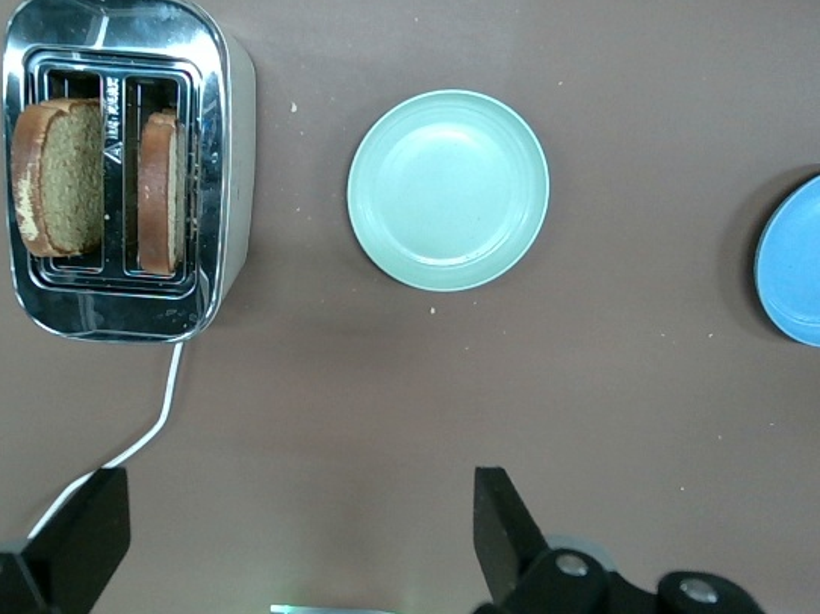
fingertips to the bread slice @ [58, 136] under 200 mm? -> no
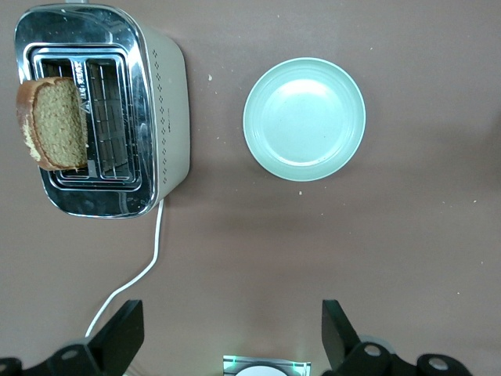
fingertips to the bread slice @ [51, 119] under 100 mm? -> no
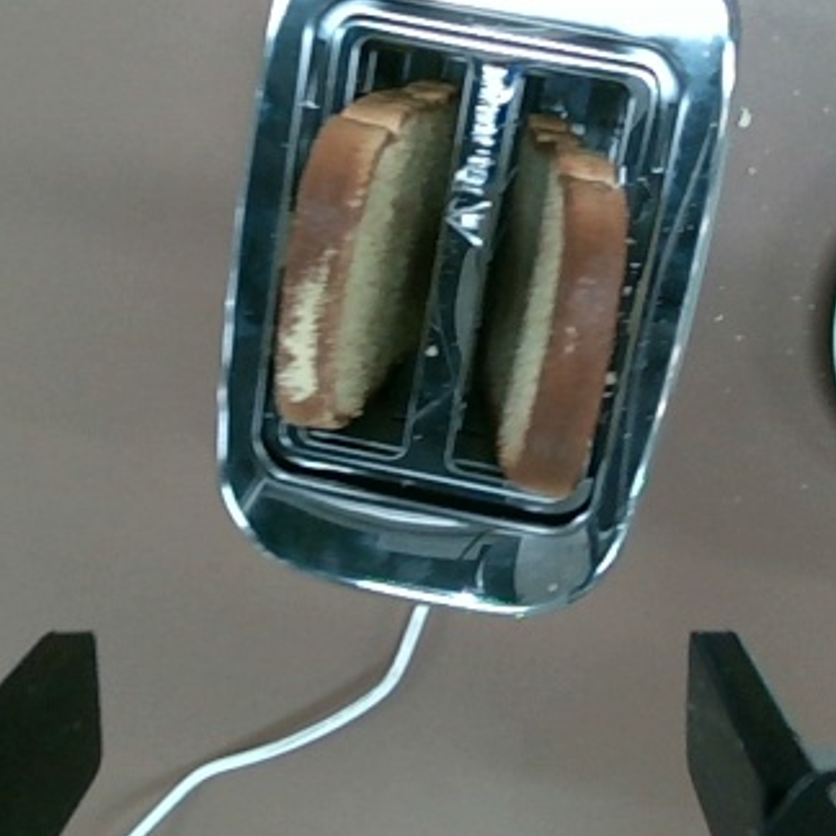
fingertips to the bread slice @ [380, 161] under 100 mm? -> no
